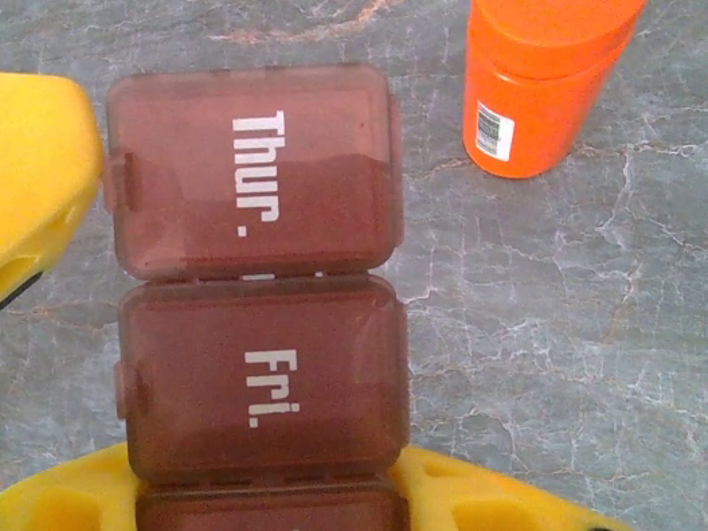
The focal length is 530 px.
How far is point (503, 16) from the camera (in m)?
0.162
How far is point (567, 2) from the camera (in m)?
0.157
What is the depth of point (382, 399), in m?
0.072
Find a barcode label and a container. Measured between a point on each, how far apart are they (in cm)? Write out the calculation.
Barcode label: at (495, 135), depth: about 21.8 cm
Container: at (243, 172), depth: about 7.0 cm
Offset across the image: about 10.3 cm
Depth offset = 21.8 - 7.0 = 14.8 cm
Distance = sqrt(offset across the image^2 + depth offset^2) = sqrt(10.3^2 + 14.8^2) = 18.0 cm
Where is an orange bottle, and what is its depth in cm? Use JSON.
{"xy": [554, 18], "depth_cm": 15.7}
